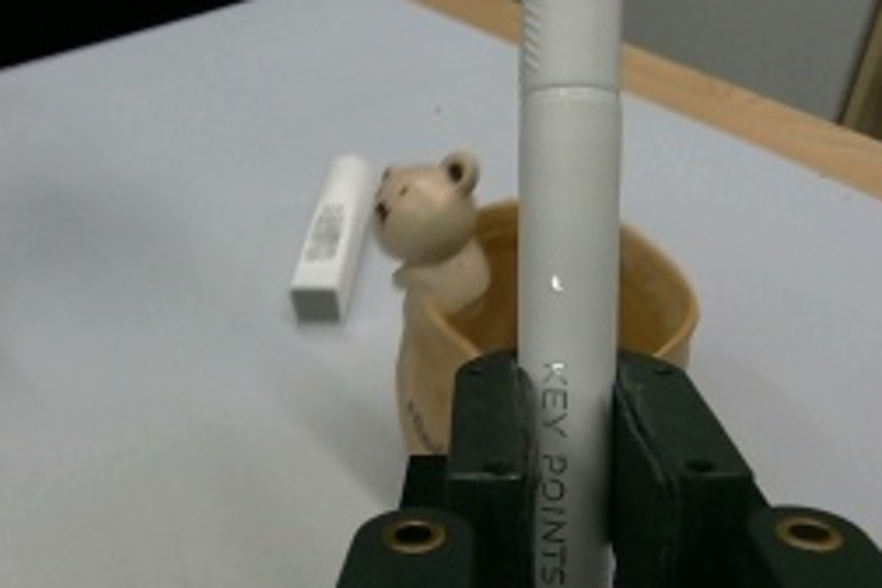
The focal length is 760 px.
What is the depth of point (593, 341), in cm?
9.2
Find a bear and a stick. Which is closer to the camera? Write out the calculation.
Bear: pixel (425, 211), depth ~ 18.0 cm
Stick: pixel (334, 239), depth ~ 30.4 cm
Depths: 18.0 < 30.4
Answer: bear
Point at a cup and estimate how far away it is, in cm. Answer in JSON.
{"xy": [649, 316], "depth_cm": 21.1}
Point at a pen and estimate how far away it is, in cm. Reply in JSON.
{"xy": [568, 295], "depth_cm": 9.2}
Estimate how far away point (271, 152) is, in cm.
39.4
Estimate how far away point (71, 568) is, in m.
0.222
